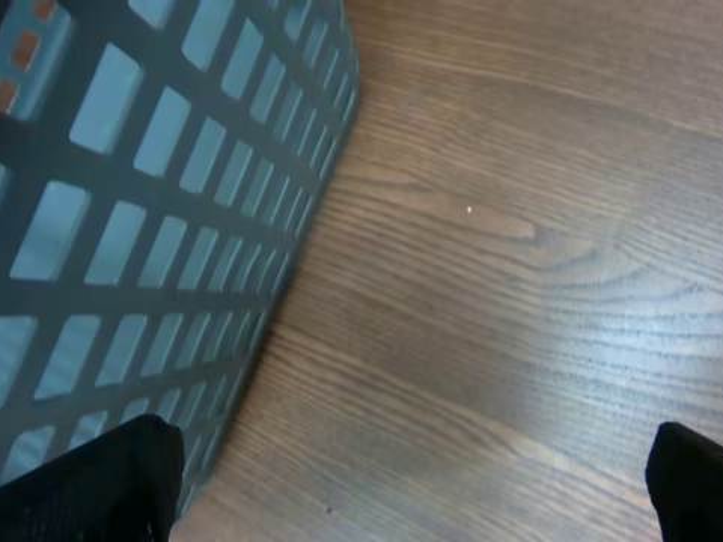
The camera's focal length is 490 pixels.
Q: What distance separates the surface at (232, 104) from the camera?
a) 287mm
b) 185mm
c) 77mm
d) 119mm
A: b
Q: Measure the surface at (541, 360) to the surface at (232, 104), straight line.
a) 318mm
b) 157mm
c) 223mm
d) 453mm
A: c
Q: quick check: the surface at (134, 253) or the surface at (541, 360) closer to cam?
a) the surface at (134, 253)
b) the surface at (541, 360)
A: a
